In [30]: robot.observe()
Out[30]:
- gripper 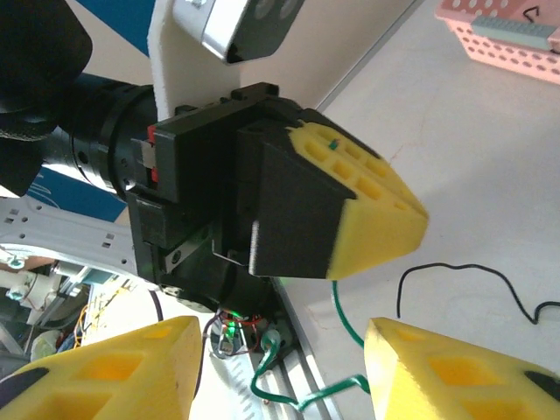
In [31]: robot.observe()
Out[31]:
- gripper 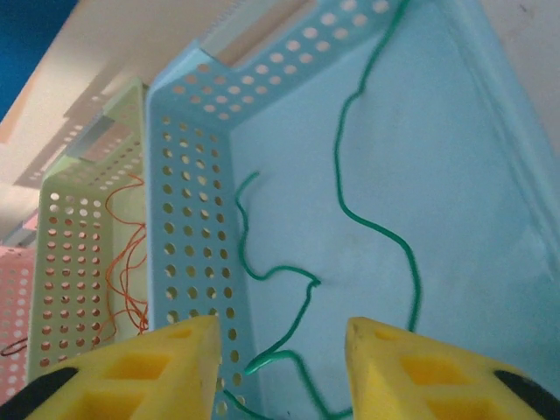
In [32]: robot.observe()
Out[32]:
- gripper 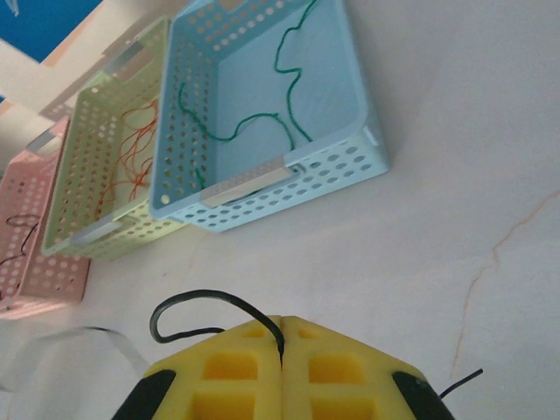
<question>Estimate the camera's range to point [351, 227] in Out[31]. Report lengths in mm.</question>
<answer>Roughly 225 mm.</answer>
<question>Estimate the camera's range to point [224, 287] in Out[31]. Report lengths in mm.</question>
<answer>I'd estimate 252 mm.</answer>
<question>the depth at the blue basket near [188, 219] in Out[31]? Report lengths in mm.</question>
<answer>Around 249 mm.</answer>
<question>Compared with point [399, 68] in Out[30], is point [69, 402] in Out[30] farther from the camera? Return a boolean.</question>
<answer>False</answer>
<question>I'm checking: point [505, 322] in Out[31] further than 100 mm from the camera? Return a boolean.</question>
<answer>True</answer>
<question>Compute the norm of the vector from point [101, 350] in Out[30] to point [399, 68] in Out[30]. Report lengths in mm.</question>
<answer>Somewhere around 527 mm.</answer>
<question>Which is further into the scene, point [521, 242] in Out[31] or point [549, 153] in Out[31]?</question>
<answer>My answer is point [521, 242] in Out[31].</answer>
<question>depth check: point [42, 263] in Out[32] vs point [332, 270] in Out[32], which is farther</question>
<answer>Farther: point [42, 263] in Out[32]</answer>
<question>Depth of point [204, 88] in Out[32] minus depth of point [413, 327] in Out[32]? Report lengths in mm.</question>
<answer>Point [204, 88] in Out[32] sits 202 mm further back.</answer>
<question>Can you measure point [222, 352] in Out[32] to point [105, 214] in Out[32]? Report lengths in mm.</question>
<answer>Roughly 489 mm in a straight line.</answer>
